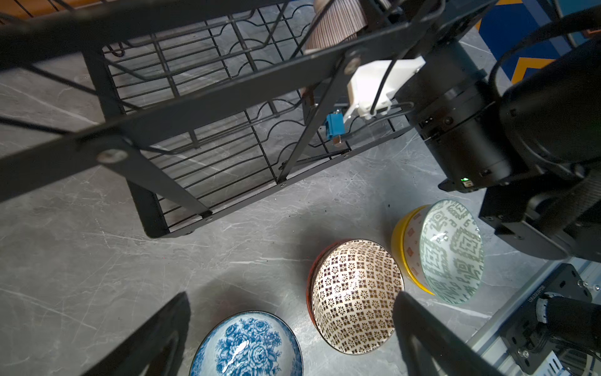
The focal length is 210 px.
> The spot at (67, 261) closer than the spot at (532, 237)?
No.
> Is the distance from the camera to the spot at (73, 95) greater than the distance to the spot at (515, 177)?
Yes.
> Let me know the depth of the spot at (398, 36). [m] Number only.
0.094
